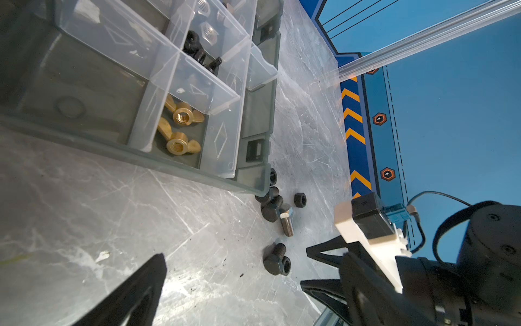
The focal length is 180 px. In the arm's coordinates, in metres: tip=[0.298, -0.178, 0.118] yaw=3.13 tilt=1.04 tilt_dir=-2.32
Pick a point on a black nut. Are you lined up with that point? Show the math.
Black nut: at (301, 200)
Where the gripper would land if lowered vertically: (161, 240)
Offset right in the picture ~ 0.244 m
Offset up in the picture ~ 0.034 m
Picture right, in the arm's axes = (cos(yaw), sin(yaw)) = (cos(3.13), sin(3.13)) = (-1.000, 0.012)
Picture up, in the arm's axes = (-sin(yaw), cos(yaw)) = (-0.012, -1.000)
Move = offset right * picture right + offset up * picture up = 0.244 * (-1.000, 0.012) + 0.034 * (-0.012, -1.000) = (-0.244, -0.031) m
New position = tip + move = (0.298, -0.178) + (-0.244, -0.031) = (0.054, -0.209) m
Distance to move = sqrt((-0.244)**2 + (-0.031)**2) = 0.246 m
Lined up (within 0.02 m)? 0.246 >= 0.02, so no
